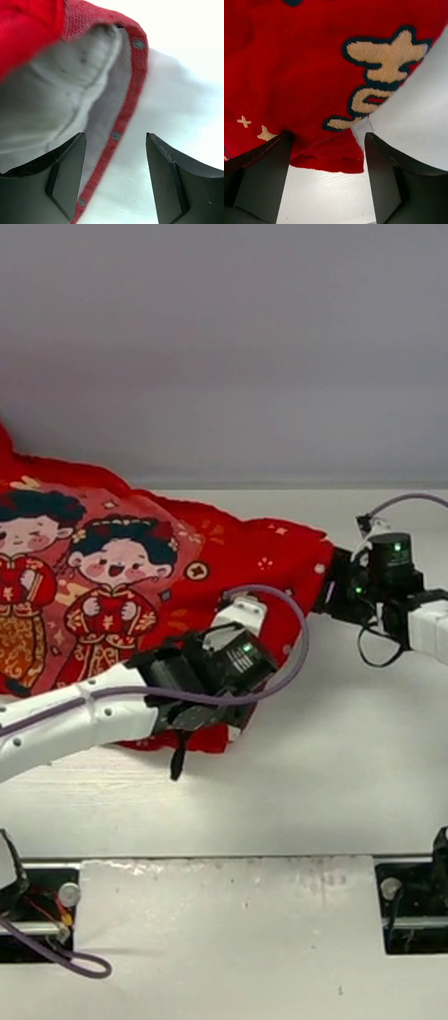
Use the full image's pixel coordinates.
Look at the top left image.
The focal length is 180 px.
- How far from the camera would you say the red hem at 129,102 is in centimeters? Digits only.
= 22.5
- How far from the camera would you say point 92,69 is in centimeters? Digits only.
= 18.0
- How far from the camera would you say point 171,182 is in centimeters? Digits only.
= 7.7
